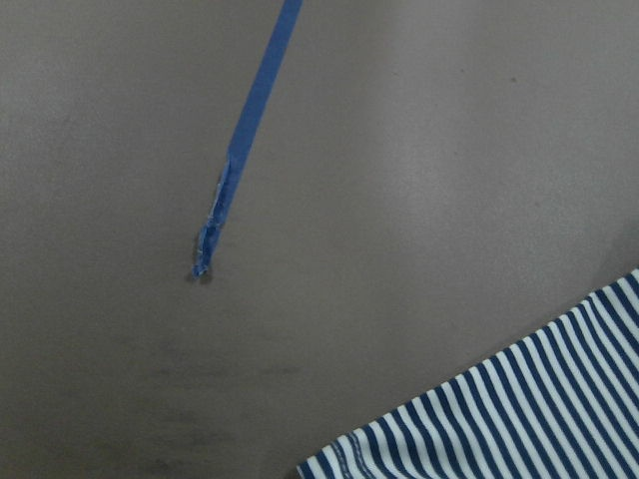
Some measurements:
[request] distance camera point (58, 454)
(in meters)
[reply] Its depth is about 0.159 meters.
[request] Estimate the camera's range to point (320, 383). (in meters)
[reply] About 0.173 meters from the camera.
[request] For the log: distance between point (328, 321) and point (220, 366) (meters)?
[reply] About 0.044 meters, straight-line.
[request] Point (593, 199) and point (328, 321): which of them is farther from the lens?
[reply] Point (593, 199) is farther.
